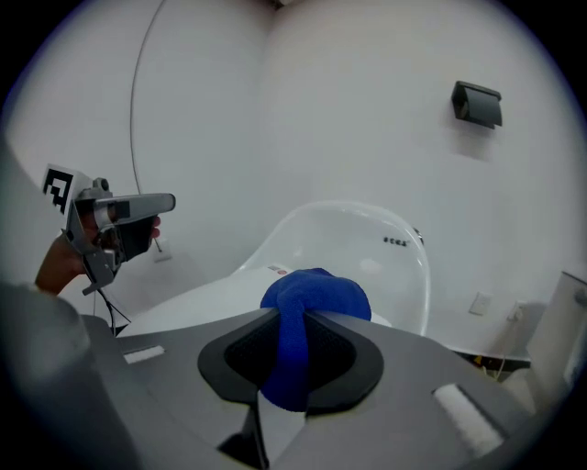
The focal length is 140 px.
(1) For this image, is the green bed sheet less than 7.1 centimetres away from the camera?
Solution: Green bed sheet not visible.
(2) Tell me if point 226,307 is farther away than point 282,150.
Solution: No.
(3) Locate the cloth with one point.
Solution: 316,294
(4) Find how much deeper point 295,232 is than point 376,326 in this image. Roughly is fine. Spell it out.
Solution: Thirty-one centimetres.
